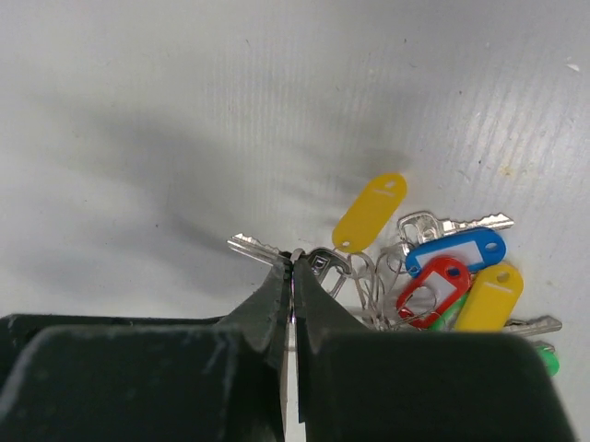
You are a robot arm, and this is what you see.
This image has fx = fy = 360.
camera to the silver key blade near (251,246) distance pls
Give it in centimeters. About 15.1 centimeters.
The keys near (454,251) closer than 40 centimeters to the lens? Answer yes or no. Yes.
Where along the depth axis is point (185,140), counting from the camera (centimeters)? About 21.3 centimeters.
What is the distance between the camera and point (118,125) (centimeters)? About 22.6 centimeters.
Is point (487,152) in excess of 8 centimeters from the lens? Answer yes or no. Yes.
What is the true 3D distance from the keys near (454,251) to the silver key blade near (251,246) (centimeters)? About 10.3 centimeters.
